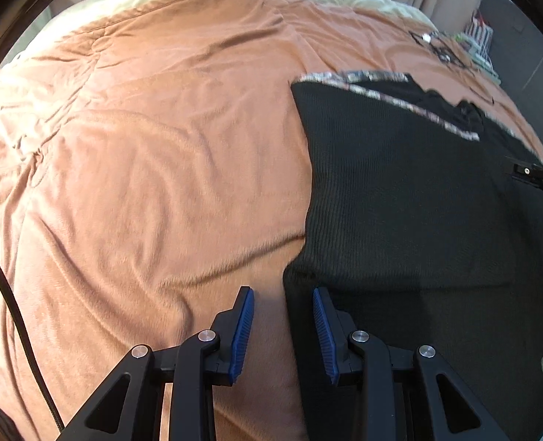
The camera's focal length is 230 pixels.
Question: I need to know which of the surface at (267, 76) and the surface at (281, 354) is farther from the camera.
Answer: The surface at (267, 76)

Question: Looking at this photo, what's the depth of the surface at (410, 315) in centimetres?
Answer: Around 10.7 centimeters

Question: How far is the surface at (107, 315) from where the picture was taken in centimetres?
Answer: Around 10.3 centimeters

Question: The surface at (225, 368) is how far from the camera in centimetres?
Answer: Around 6.0 centimeters

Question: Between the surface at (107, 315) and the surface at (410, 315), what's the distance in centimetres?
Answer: Around 18.4 centimeters

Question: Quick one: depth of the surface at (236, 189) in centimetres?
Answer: Around 14.4 centimeters

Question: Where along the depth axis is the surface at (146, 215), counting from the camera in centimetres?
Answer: Around 13.4 centimeters

